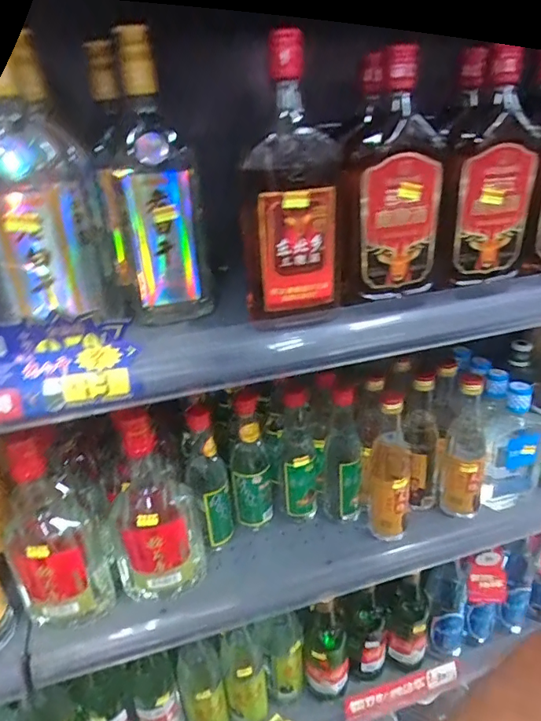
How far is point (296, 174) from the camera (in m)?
0.402
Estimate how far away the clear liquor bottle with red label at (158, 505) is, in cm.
58.2
